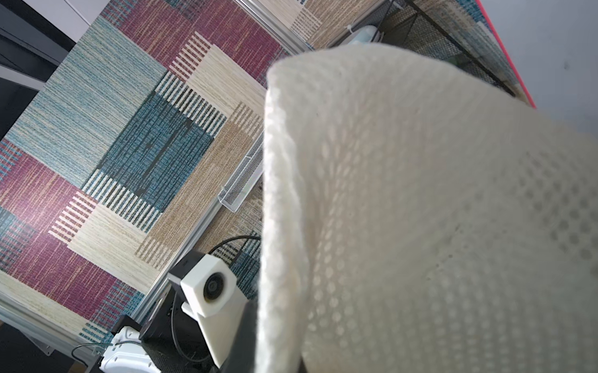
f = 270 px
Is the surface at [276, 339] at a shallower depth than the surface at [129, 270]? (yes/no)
yes
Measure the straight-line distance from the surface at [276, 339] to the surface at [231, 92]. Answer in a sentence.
The 3D distance between the surface at [276, 339] and the surface at [231, 92] comes to 79.8 centimetres.
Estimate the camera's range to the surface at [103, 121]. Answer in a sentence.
By my estimate, the surface at [103, 121] is 67.4 centimetres from the camera.
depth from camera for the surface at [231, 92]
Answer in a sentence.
The camera is separated from the surface at [231, 92] by 78.2 centimetres.
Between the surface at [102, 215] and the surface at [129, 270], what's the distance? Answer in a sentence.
The estimated distance from the surface at [129, 270] to the surface at [102, 215] is 17.0 centimetres.
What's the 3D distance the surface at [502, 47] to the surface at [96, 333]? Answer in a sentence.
The distance of the surface at [502, 47] from the surface at [96, 333] is about 109.1 centimetres.
